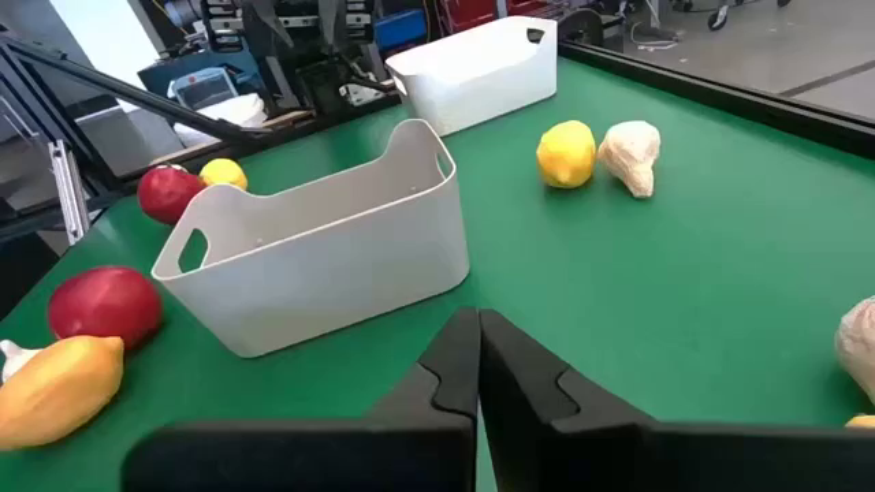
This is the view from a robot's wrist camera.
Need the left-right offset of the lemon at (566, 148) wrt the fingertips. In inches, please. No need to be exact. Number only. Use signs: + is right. 4
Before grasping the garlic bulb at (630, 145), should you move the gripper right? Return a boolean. True
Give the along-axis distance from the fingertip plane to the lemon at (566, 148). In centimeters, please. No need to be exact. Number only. 26
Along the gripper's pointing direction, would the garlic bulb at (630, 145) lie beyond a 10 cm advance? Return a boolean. True
